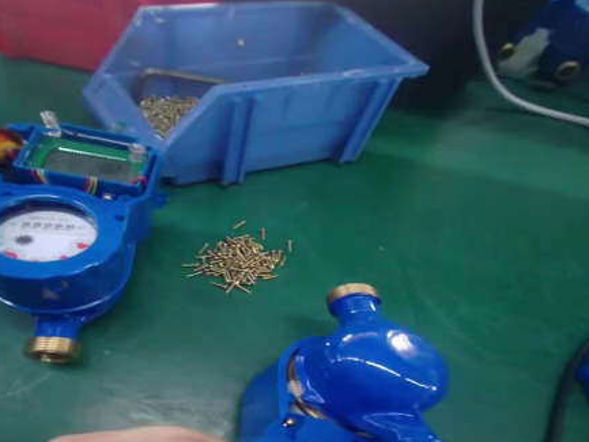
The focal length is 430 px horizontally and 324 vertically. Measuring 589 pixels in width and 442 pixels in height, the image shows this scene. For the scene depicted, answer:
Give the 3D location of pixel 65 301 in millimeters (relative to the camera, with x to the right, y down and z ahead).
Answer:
(-140, 63, 244)

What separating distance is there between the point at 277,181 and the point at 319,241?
0.109 metres

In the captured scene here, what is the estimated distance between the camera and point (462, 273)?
0.401 m

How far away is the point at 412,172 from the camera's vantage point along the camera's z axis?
53.8 cm

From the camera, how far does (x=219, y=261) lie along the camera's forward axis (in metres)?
0.350

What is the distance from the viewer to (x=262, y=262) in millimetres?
359

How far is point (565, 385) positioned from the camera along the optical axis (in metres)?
0.322

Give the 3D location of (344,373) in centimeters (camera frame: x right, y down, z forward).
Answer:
(2.6, 9.9, 20.0)

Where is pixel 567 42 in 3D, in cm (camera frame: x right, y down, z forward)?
(36.9, -31.1, 73.9)

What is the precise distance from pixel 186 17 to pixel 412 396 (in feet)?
1.457

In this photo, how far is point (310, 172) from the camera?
490mm

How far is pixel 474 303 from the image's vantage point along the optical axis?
0.376 metres

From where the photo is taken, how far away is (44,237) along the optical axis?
0.239 metres

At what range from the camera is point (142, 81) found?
0.453 meters

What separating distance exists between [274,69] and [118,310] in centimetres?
38.1
